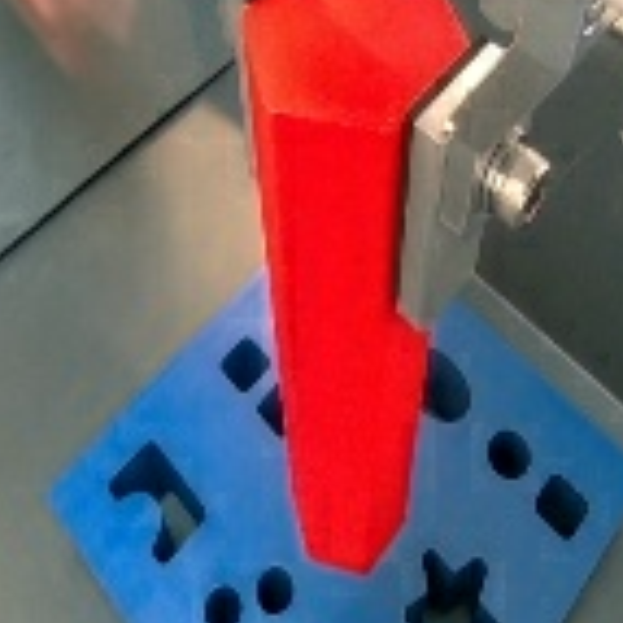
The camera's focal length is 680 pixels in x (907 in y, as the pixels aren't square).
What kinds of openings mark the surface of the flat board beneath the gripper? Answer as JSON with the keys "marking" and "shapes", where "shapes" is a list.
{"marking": "cutout holes", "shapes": ["round", "four-sided", "irregular"]}

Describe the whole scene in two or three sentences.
A long red faceted piece is held by a metal gripper above a flat blue board. The board has cutouts of several shapes, including round and four-sided holes, and rests on a grey surface. A metal bolt is visible on the gripper at the right.

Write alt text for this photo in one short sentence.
A gripper holds a red faceted piece over a blue board with shaped holes.

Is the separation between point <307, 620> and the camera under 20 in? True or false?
True

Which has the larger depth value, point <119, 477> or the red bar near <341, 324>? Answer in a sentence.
Depth comparison of point <119, 477> and the red bar near <341, 324>: the farther is point <119, 477>.

